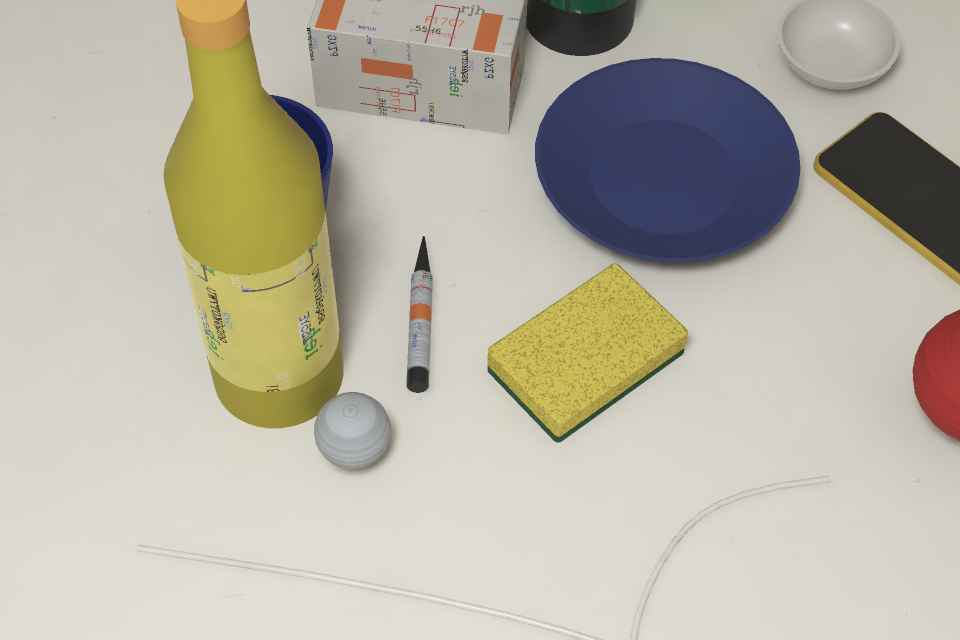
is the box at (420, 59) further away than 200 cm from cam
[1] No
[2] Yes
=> [1]
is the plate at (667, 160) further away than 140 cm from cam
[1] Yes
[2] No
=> [2]
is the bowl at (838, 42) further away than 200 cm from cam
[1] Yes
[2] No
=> [2]
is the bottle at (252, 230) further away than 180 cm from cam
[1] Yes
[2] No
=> [2]
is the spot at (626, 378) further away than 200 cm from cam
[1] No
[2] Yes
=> [1]
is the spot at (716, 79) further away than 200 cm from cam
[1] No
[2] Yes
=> [1]
